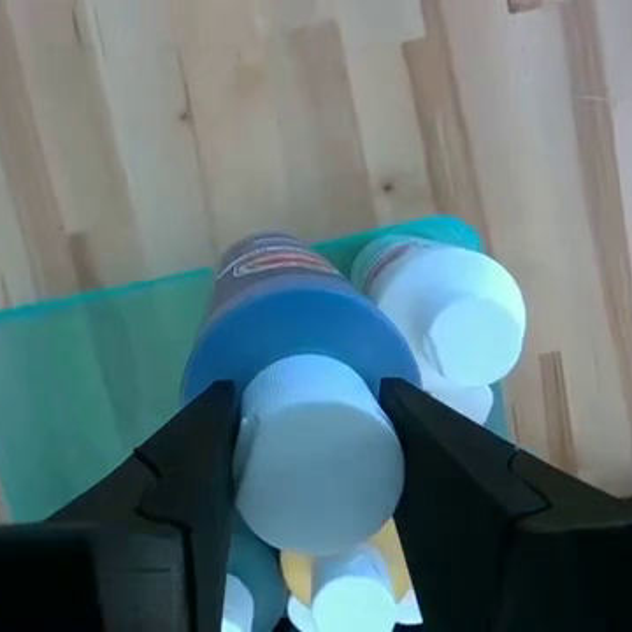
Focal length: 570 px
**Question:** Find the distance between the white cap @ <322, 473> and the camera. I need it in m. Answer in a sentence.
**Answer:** The distance between the lens and the white cap @ <322, 473> is 0.089m.

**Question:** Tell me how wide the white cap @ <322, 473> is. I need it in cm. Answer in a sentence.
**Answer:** From the image, the width of the white cap @ <322, 473> is estimated at 2.4cm.

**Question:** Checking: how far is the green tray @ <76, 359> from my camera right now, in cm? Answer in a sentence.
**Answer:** The distance from the camera to the green tray @ <76, 359> is 34.5cm.

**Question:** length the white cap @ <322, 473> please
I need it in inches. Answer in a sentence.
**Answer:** Physically, the white cap @ <322, 473> is about 1.3in in length.

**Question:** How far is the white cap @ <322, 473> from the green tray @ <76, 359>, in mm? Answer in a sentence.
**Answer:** The white cap @ <322, 473> and the green tray @ <76, 359> are 284mm apart.

